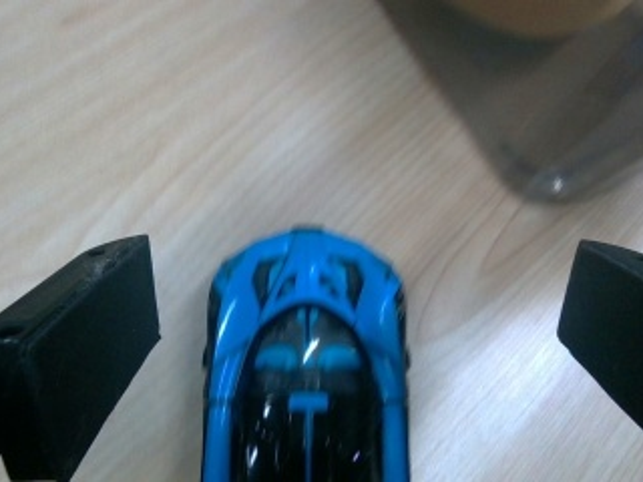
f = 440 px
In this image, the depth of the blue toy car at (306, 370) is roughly 13.4 cm.
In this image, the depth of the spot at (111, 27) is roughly 21.3 cm.
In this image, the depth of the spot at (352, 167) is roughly 19.1 cm.
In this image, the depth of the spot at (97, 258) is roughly 8.4 cm.
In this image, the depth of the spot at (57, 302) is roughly 6.8 cm.
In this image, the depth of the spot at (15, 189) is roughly 18.2 cm.
